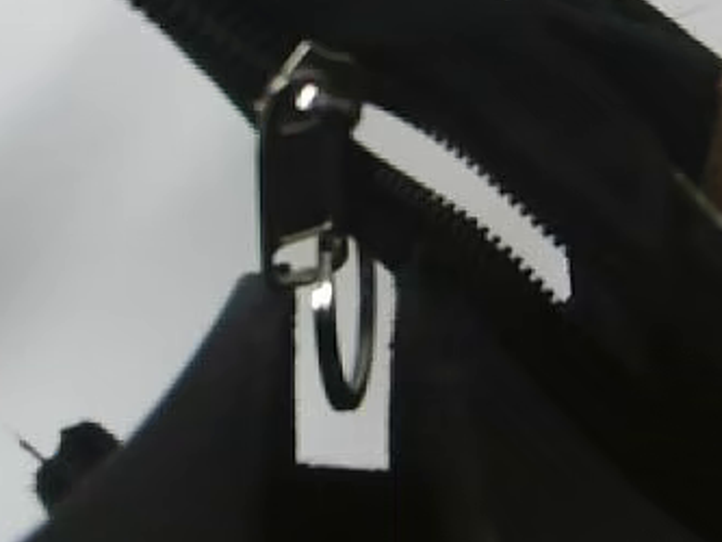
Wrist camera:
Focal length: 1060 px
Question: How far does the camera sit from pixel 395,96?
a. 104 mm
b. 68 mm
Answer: a. 104 mm

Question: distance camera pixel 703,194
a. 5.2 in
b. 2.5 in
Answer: a. 5.2 in

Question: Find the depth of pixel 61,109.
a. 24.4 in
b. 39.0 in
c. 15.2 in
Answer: c. 15.2 in

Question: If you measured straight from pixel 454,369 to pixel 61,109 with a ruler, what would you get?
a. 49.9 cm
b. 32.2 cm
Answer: b. 32.2 cm

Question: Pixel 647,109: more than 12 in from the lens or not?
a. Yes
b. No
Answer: b. No

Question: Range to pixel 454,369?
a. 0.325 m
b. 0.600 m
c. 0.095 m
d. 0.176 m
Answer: c. 0.095 m

